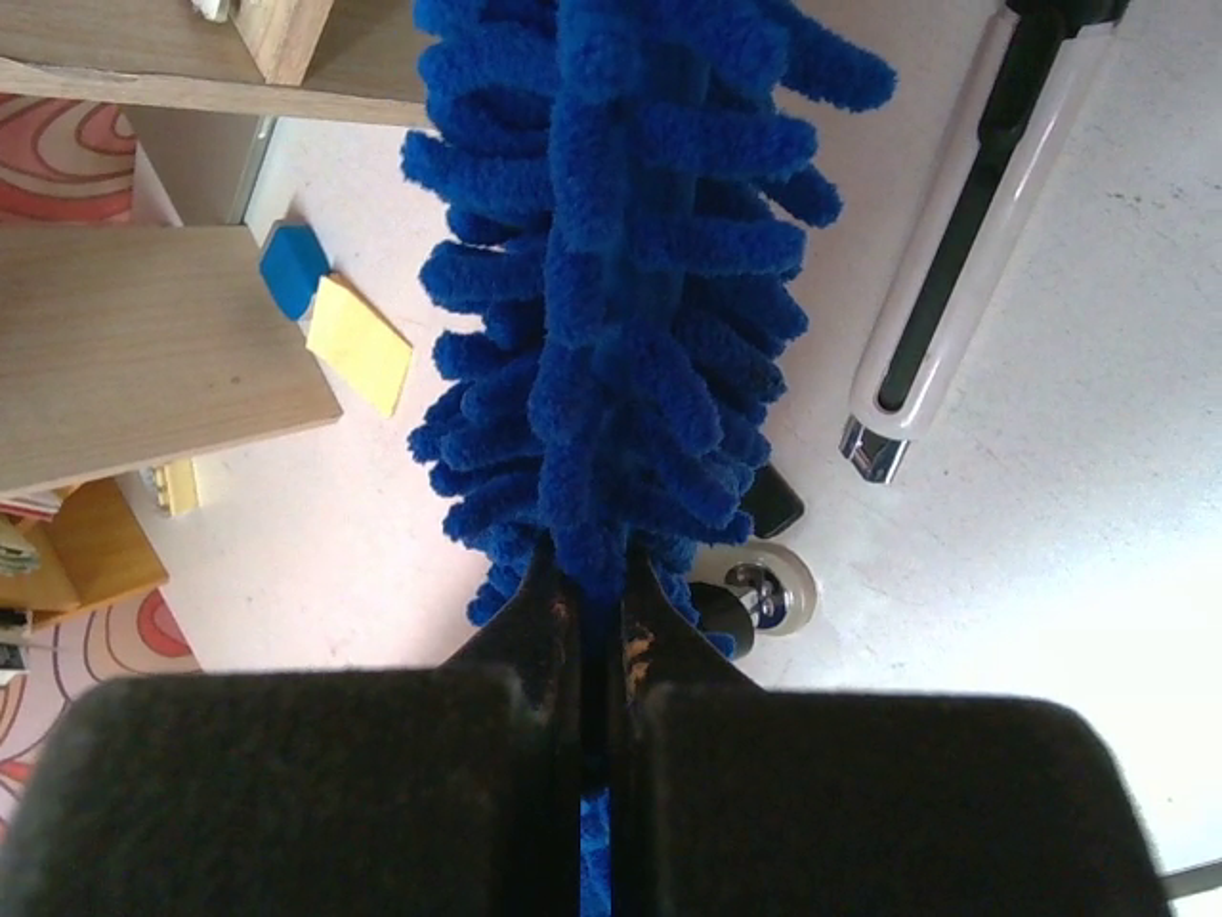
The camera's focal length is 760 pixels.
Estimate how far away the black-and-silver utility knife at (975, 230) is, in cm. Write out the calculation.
Actual size ≈ 2.8 cm
Endpoints: (923, 205), (1013, 248)
Apparent size = √((1013 − 923)² + (248 − 205)²) = 100 px
Distance from the camera = focal length × actual size / apparent size = 760 × 2.8 / 100 = 21.3 cm
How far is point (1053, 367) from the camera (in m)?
0.22
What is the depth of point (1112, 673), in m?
0.23
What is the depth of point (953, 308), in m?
0.22
